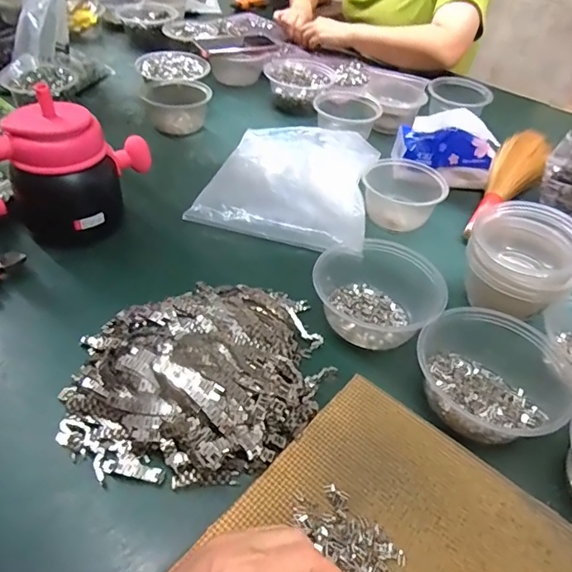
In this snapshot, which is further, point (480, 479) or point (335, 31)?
point (335, 31)

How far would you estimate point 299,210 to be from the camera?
2.091ft

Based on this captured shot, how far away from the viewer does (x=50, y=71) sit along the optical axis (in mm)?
774

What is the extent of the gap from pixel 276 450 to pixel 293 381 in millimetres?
64

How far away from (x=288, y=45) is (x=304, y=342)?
0.839 meters

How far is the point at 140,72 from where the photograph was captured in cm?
82.7

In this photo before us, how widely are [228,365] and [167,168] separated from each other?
1.333 feet

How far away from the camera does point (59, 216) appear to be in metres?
0.550

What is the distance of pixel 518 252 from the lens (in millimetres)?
535

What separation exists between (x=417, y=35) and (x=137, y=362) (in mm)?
911

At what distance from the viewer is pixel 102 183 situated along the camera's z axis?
0.564 m

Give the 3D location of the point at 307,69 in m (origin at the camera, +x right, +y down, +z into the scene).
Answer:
(0.046, -0.453, 0.988)

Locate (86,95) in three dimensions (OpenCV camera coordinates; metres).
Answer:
(-0.362, -0.346, 0.860)

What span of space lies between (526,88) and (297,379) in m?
1.753

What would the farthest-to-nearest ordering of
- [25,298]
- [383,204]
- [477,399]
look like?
1. [383,204]
2. [25,298]
3. [477,399]

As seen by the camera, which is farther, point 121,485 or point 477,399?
point 477,399

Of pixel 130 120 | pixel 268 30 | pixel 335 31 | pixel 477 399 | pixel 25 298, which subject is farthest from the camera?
pixel 268 30

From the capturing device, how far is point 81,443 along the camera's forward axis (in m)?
0.391

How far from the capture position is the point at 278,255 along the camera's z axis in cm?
62.0

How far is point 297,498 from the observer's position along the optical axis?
0.372 meters

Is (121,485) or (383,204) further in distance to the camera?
(383,204)

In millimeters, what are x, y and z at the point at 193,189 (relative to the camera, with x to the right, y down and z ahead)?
(-135, -139, 685)

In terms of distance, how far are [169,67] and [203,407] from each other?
68.2 cm
